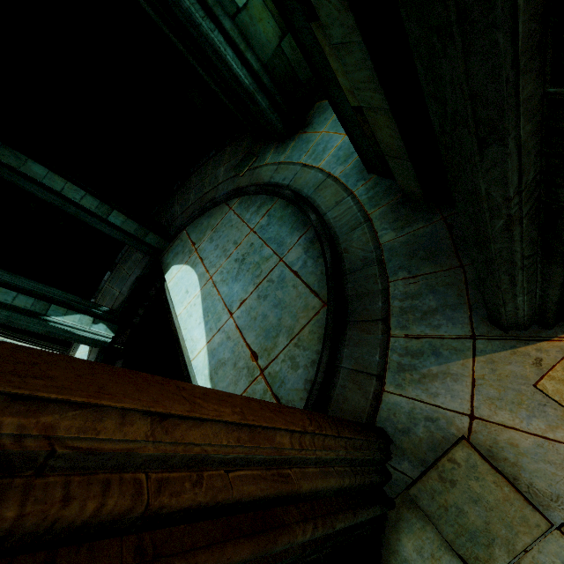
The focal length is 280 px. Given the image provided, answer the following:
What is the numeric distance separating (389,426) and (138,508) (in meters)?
2.99

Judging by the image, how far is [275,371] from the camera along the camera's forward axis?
186 inches

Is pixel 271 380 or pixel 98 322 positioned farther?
pixel 98 322

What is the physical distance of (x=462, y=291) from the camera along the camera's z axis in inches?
137

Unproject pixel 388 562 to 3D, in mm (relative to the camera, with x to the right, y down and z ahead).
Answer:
(1045, 2762, 2775)

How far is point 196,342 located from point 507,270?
19.1ft

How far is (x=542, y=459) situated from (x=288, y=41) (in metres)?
8.82

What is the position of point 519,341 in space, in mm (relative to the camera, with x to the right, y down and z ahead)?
(2467, 618, 2930)

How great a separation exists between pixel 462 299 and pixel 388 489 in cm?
232

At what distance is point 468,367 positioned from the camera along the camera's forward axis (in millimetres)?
3098

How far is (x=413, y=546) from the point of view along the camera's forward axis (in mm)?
2715

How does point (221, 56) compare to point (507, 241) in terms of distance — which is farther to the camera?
point (221, 56)

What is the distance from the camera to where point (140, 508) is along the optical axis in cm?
108

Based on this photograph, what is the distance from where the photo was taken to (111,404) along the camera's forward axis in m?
1.03

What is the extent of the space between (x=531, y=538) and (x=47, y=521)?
134 inches

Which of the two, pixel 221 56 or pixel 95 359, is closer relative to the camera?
pixel 221 56

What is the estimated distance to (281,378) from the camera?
4578 mm

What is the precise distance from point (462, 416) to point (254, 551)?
8.32ft

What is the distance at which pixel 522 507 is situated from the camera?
7.84 feet

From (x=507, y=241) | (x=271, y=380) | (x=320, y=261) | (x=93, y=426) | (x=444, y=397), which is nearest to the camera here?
(x=93, y=426)

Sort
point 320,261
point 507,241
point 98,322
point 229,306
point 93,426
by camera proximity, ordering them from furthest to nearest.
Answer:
point 98,322
point 229,306
point 320,261
point 507,241
point 93,426

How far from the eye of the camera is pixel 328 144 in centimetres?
654

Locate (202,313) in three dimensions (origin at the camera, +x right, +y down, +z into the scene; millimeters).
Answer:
(-1910, 749, 6754)
